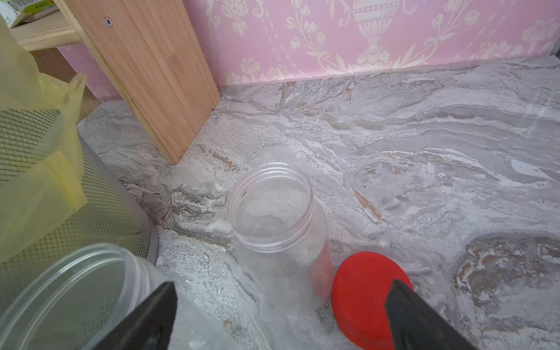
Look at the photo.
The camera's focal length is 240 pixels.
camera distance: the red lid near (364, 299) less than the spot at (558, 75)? Yes
